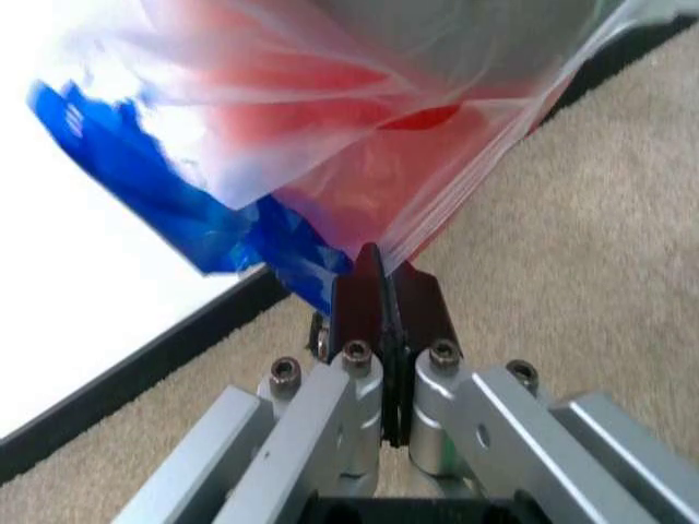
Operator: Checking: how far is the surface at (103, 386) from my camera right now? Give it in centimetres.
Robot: 45.8 cm.
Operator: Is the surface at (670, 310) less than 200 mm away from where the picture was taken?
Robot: No.
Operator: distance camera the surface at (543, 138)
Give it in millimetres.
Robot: 523 mm.
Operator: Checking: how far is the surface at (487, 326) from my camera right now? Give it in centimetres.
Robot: 37.9 cm.
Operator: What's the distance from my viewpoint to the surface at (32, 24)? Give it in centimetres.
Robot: 30.1 cm.
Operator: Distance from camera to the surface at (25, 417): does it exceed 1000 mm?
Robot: No.
